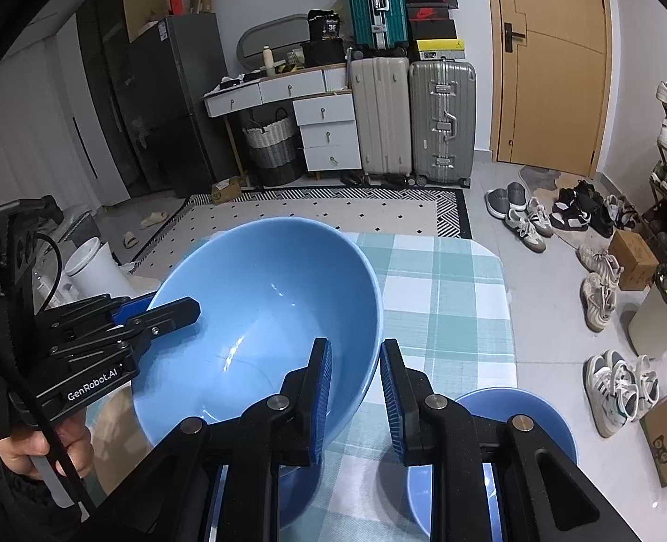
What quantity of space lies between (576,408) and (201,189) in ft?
9.233

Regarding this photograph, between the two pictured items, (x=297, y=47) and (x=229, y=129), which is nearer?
(x=297, y=47)

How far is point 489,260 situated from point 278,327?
1.601 feet

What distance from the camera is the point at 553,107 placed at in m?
1.637

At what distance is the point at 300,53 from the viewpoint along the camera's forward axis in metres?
1.507

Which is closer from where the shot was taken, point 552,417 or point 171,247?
point 552,417

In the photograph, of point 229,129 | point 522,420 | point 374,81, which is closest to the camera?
point 522,420

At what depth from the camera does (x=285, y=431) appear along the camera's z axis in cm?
6.9

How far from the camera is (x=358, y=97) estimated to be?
1494 mm

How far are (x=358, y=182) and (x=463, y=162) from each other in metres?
0.728

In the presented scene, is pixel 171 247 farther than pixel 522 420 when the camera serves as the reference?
Yes

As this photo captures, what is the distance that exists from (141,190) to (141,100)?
1108 millimetres

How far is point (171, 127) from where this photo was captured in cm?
185.9

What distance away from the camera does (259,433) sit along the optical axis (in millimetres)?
61

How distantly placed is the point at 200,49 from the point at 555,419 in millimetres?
2681

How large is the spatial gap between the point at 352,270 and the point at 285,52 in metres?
2.286

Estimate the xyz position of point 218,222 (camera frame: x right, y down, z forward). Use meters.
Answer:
(-0.801, -0.335, 1.877)

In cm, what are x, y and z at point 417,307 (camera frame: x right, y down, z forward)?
(14.4, 6.2, 47.8)

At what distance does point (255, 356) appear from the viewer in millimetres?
191

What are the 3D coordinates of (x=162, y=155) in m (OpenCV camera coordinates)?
(-1.557, -1.035, 2.102)

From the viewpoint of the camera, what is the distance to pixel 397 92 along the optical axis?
140.8cm

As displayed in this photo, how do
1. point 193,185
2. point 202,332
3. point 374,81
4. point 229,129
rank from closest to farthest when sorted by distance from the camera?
point 202,332 < point 374,81 < point 229,129 < point 193,185

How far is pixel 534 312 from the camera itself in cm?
96.4
